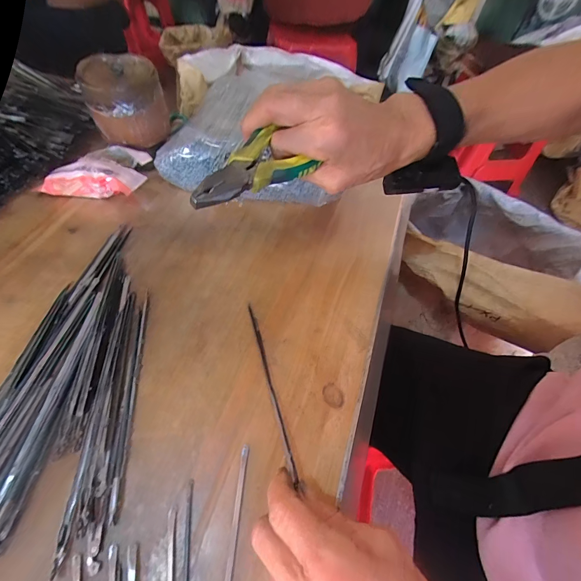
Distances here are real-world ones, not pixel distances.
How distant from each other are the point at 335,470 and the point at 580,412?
227 mm

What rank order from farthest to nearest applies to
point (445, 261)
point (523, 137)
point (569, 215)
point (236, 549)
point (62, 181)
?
point (569, 215) > point (445, 261) > point (62, 181) > point (523, 137) > point (236, 549)

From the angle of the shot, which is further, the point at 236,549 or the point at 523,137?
the point at 523,137

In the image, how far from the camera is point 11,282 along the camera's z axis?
1.019 ft

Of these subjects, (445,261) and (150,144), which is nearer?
(150,144)

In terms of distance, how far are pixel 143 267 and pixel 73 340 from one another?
3.81 inches

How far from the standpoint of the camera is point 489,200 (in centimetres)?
63.2

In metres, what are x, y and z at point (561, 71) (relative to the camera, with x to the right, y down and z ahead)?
(0.228, -0.184, 0.262)

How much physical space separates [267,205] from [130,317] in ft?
0.658

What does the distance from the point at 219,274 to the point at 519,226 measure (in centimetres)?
59.2

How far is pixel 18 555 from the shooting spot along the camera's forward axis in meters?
0.197

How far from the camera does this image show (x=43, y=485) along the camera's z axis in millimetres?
218

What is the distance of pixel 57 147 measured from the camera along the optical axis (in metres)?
0.403

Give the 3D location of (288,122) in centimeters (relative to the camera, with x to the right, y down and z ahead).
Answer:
(-0.2, -12.7, 23.7)

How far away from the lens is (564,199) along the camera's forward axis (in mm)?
1515

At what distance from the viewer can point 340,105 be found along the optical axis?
0.721ft

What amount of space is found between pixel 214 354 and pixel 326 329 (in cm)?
10.9

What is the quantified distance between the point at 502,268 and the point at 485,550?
13.11 inches

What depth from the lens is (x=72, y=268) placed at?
1.068 feet

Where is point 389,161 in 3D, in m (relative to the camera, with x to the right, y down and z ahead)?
(0.082, -0.108, 0.259)

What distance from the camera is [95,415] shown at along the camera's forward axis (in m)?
0.238

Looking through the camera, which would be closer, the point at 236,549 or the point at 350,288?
the point at 236,549

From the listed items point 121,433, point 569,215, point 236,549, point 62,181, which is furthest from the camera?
point 569,215
